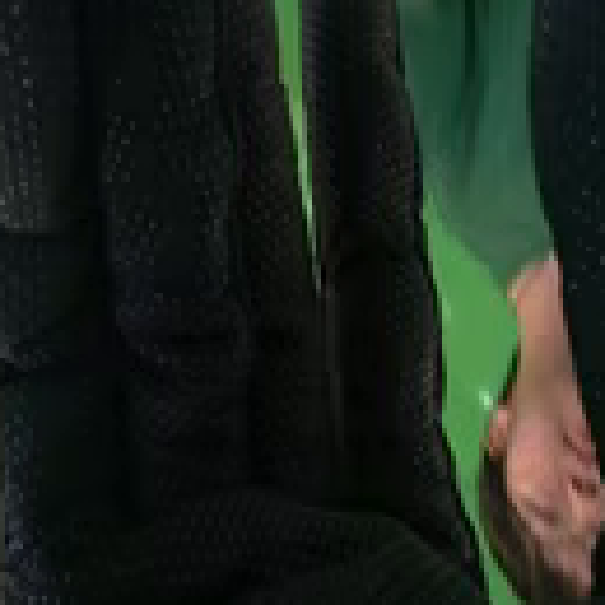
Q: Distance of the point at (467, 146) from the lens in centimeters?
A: 80.5
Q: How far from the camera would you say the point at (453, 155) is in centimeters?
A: 81.9
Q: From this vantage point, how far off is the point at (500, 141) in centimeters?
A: 77.1
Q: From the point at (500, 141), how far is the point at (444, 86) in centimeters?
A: 8.9
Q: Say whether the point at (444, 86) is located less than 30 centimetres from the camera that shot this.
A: no
